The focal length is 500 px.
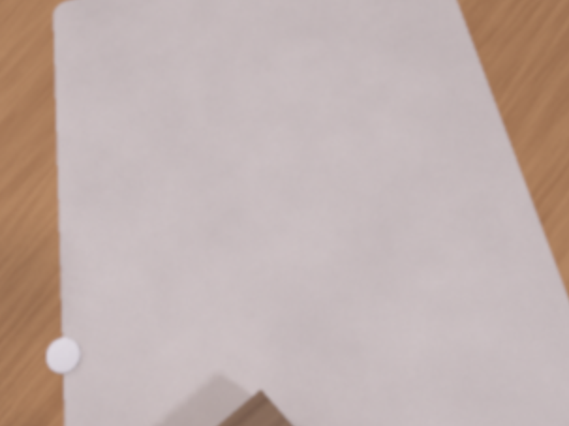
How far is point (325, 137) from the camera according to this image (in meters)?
0.317

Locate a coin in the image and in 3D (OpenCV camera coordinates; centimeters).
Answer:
(62, 355), at (-12.3, 7.9, 24.9)

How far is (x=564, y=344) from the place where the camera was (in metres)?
0.264

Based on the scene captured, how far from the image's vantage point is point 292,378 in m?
0.251

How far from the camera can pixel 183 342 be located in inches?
10.14

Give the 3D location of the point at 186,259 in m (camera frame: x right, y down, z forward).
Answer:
(-0.057, 0.027, 0.280)

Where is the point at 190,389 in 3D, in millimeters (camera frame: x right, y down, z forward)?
(-49, 93, 246)

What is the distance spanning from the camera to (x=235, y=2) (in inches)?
14.41

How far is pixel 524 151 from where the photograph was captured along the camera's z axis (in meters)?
0.313

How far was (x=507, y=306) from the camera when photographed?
272 mm

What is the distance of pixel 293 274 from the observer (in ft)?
0.909
